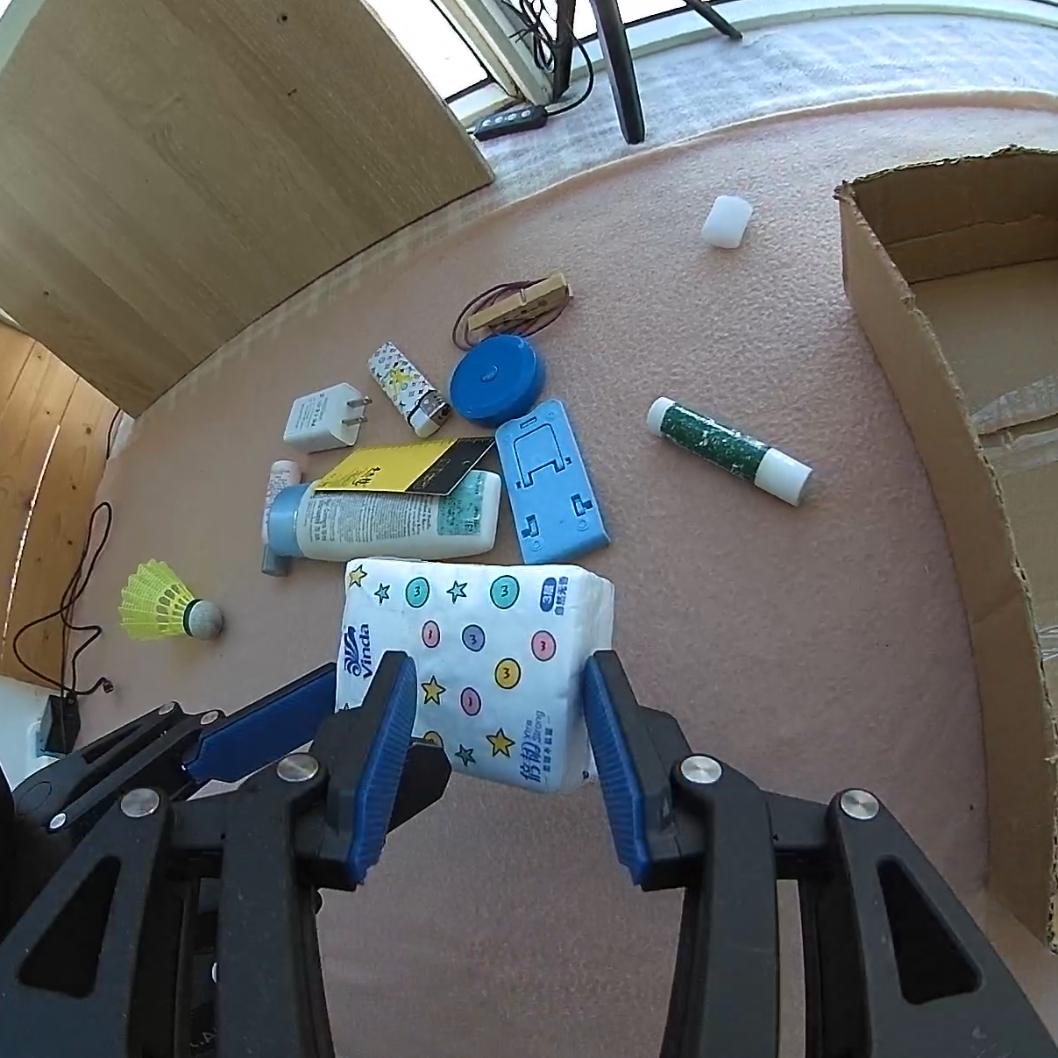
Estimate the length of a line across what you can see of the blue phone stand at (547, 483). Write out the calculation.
Actual span ~ 3.7 cm
Edges: (508, 495), (587, 471)
Span in pixels = sqrt((587 - 508)**2 + (495 - 471)**2) = 83 px
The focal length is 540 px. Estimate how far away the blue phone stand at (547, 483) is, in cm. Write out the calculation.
Distance = focal length * actual span / span in pixels = 540 * 3.7 / 83 = 24.1 cm
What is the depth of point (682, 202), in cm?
25.3
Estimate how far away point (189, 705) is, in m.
0.334
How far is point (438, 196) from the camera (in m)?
0.365
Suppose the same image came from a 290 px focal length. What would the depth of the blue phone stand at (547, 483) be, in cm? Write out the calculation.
Distance = focal length * actual span / span in pixels = 290 * 3.7 / 83 = 12.9 cm
